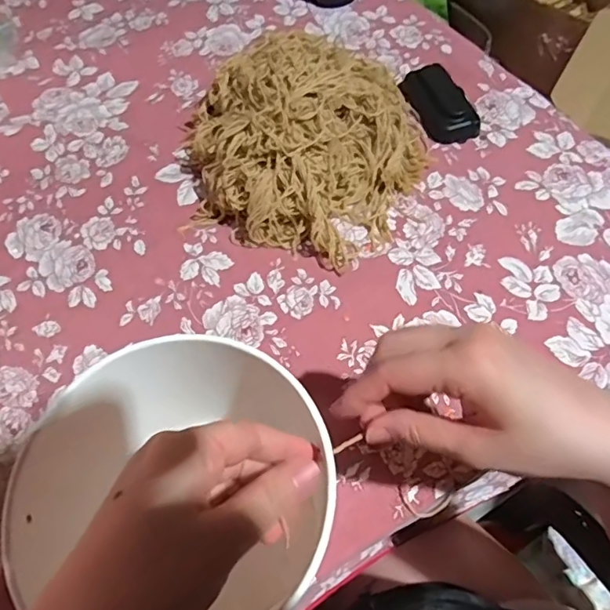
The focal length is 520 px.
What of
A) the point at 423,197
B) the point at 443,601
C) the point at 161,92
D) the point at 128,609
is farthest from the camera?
the point at 161,92

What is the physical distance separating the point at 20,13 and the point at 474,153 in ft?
2.134

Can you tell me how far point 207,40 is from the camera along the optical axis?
66.9cm

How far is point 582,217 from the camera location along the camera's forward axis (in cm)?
48.7

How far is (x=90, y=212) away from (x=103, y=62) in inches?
9.56

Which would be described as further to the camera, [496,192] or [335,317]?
[496,192]

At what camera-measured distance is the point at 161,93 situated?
62.0cm

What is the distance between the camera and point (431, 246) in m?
0.480

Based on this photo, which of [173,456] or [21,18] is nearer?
[173,456]

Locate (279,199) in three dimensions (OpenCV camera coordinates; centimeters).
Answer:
(-2.3, -9.4, 46.6)

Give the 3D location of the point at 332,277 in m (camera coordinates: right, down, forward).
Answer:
(0.025, -0.025, 0.471)

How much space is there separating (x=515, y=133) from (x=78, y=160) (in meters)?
0.471

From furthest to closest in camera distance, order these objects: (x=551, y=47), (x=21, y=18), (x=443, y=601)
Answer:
(x=551, y=47)
(x=21, y=18)
(x=443, y=601)

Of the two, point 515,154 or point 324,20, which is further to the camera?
point 324,20

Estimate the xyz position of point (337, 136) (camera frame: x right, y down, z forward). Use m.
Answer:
(0.031, -0.158, 0.489)

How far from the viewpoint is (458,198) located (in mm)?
509

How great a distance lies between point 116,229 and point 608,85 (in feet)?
3.326

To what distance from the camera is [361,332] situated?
44.3 cm

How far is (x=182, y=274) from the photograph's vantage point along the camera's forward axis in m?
0.485

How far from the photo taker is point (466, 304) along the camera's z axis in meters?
0.452

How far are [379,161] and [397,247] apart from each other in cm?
9.5

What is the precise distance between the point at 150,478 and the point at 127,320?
28.2 centimetres

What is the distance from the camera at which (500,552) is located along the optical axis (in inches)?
21.94
